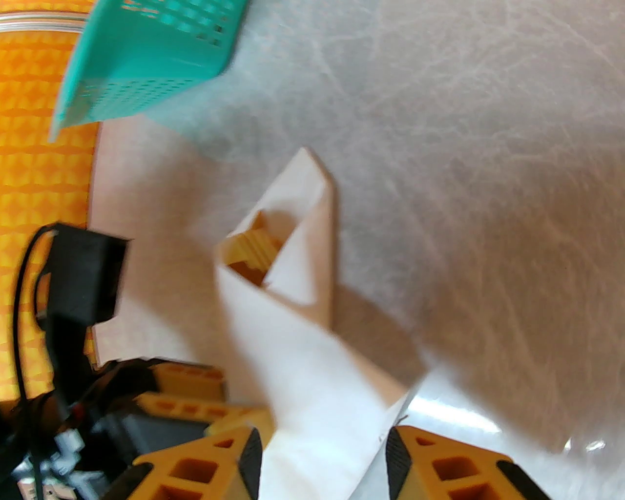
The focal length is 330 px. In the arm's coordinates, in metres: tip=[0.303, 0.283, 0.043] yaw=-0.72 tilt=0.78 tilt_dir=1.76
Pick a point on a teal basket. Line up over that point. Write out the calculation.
Teal basket: at (139, 52)
Going straight down, the gripper lands at: (373, 397)
Offset right in the picture ≈ -0.096 m
Offset up in the picture ≈ 0.161 m
Picture right, in the arm's axes = (cos(yaw), sin(yaw)) = (cos(-0.72), sin(-0.72)) = (0.752, -0.659)
Picture up, in the arm's axes = (-sin(yaw), cos(yaw)) = (0.659, 0.752)
Move = offset right × picture right + offset up × picture up = -0.096 × (0.752, -0.659) + 0.161 × (0.659, 0.752) = (0.034, 0.184) m
Target = tip + move = (0.303, 0.283) + (0.034, 0.184) = (0.337, 0.467) m
Distance to move = √(0.034² + 0.184²) = 0.187 m
Already lined up (within 0.02 m)? 0.187 ≥ 0.02, so no
